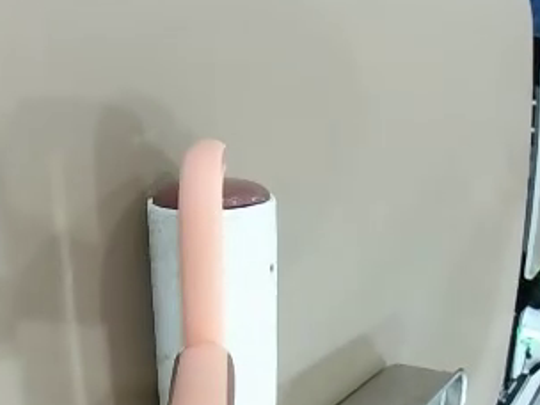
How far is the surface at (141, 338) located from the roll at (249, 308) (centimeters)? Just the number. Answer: 5.2
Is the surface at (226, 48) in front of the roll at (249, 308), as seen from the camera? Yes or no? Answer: No
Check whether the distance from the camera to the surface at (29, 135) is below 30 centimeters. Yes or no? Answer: Yes
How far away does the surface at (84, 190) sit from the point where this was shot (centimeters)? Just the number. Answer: 20.2
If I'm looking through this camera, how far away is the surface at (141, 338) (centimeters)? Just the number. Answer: 23.1
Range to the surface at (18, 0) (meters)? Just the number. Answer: 0.173
